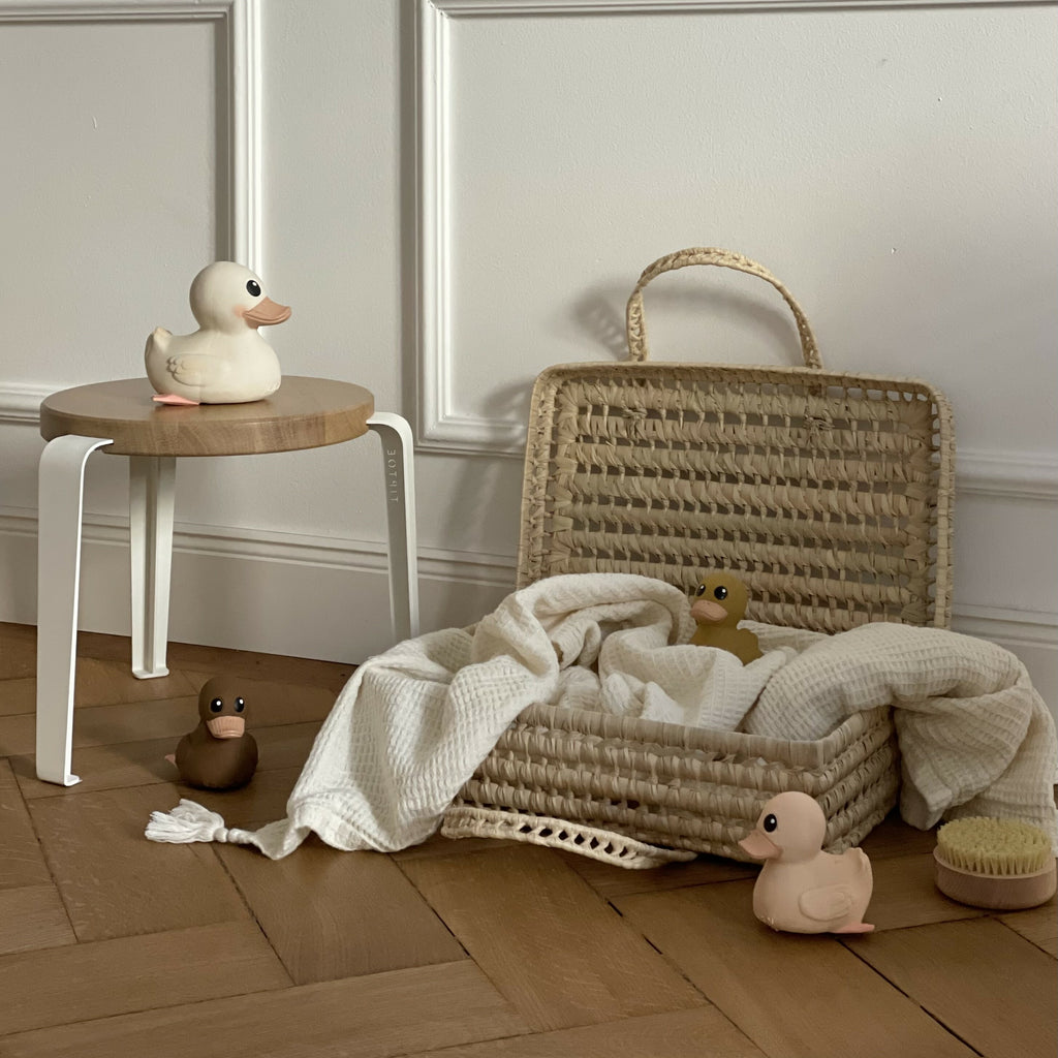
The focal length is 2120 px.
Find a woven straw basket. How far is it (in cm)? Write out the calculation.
Position in the image: (748, 516)
Opposite edges: (613, 858), (811, 334)
Apparent span = √((811 − 613)² + (858 − 334)²) = 560 px
Real span ≈ 44.9 cm
Distance from the camera = focal length × real span / apparent span = 2120 × 44.9 / 560 = 170.0 cm
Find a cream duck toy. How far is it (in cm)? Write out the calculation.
Position in the image: (218, 343)
Opposite edges: (180, 403), (259, 278)
Apparent span = √((259 − 180)² + (403 − 278)²) = 148 px
Real span ≈ 11.4 cm
Distance from the camera = focal length × real span / apparent span = 2120 × 11.4 / 148 = 163.3 cm
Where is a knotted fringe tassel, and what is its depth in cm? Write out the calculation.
Position in the image: (192, 826)
Opposite edges: (150, 820), (252, 834)
Apparent span = √((252 − 150)² + (834 − 820)²) = 103 px
Real span ≈ 7.3 cm
Distance from the camera = focal length × real span / apparent span = 2120 × 7.3 / 103 = 150.3 cm
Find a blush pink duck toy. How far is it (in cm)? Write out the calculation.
Position in the image: (806, 872)
Opposite edges: (766, 804), (843, 932)
Apparent span = √((843 − 766)² + (932 − 804)²) = 149 px
Real span ≈ 9.6 cm
Distance from the camera = focal length × real span / apparent span = 2120 × 9.6 / 149 = 136.6 cm
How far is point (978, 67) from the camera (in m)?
1.641
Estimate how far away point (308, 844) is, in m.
1.510
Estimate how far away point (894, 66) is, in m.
1.663
